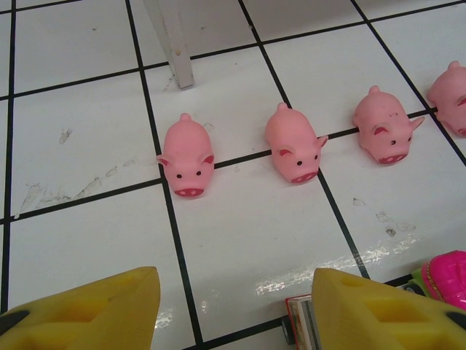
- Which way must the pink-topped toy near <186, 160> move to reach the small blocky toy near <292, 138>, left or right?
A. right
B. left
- A
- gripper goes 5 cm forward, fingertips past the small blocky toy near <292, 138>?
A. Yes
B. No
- B
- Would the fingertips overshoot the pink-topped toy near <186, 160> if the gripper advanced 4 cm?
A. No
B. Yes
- A
